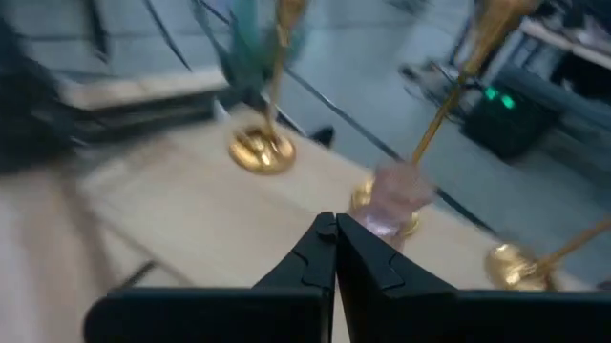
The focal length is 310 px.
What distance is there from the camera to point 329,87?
2.716 meters

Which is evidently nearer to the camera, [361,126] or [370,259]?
[370,259]

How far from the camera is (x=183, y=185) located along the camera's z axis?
26.3cm

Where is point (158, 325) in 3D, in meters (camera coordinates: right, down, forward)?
(-0.018, 0.018, 0.037)

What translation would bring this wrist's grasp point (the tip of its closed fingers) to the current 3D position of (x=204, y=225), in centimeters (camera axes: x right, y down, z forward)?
(-8.9, 2.3, 13.1)

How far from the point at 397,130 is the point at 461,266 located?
2300 mm

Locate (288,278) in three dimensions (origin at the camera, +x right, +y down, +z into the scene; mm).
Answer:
(-3, 21, 62)

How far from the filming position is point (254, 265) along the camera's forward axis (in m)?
0.226

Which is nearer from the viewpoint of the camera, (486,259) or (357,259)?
(357,259)

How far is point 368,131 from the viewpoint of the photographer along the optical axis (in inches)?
92.09

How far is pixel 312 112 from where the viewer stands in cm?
236.2

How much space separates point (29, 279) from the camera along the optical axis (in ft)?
1.051

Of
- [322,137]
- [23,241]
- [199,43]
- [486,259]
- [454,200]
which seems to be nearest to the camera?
[486,259]

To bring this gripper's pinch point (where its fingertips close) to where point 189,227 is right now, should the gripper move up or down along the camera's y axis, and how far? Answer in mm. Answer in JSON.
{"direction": "down", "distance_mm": 24}

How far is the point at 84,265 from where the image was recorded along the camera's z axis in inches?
13.48

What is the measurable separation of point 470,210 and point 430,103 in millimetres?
1415

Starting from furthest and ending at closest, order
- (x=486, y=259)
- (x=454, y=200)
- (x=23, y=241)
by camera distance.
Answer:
1. (x=454, y=200)
2. (x=23, y=241)
3. (x=486, y=259)

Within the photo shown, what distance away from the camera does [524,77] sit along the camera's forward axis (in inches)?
91.98

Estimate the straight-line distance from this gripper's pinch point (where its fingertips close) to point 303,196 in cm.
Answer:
17.6

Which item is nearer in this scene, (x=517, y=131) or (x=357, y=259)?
(x=357, y=259)

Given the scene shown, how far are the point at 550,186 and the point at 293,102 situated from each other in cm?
200.1

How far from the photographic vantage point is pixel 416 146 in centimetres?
235.1

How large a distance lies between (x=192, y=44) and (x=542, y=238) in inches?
114.92

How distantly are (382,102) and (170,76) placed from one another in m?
2.331

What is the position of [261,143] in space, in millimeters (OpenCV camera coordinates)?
(-43, -28, 301)

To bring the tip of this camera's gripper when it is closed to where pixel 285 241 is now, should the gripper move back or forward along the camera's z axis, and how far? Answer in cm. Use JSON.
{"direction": "forward", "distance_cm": 13.8}

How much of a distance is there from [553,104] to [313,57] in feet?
6.596
